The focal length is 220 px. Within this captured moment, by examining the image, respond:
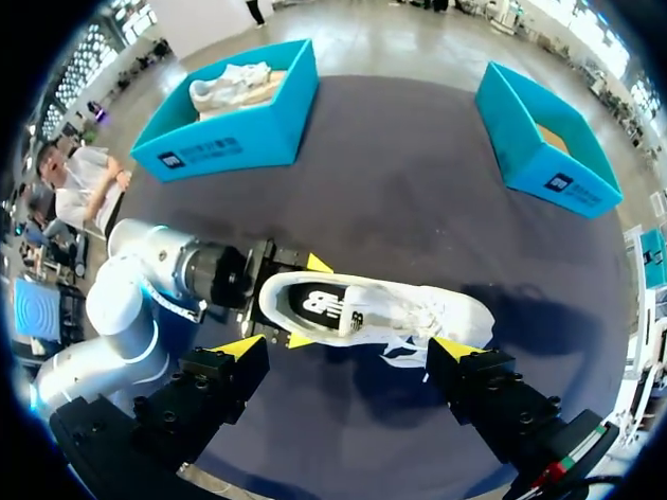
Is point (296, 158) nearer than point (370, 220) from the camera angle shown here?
No

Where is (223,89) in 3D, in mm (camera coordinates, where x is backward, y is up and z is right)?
(-364, 365, -256)

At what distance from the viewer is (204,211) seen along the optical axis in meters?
0.38

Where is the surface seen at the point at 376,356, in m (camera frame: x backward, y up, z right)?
(-0.275, -0.145, 0.057)

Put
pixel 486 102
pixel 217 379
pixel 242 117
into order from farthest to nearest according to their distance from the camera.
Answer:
pixel 486 102
pixel 242 117
pixel 217 379

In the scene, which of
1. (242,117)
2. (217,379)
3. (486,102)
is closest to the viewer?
(217,379)

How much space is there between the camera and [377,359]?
273mm

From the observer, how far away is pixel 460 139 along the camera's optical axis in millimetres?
363

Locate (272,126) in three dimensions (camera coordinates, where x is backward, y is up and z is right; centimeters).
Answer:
(-28.6, 18.3, -9.3)

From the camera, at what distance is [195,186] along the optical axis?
398 millimetres

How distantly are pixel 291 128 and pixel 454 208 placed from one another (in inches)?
12.00

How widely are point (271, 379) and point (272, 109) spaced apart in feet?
1.25

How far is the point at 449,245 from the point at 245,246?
1.055 feet

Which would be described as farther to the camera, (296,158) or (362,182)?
(296,158)

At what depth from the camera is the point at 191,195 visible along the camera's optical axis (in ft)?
1.29

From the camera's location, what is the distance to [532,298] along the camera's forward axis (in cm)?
26.3

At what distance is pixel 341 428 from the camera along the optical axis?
0.25m

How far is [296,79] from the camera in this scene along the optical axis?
30.9 centimetres

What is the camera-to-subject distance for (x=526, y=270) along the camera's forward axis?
0.909 feet

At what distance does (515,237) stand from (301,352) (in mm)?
401

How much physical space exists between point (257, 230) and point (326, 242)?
11.7cm

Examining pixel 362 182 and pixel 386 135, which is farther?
pixel 386 135

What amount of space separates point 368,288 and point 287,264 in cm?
12.1
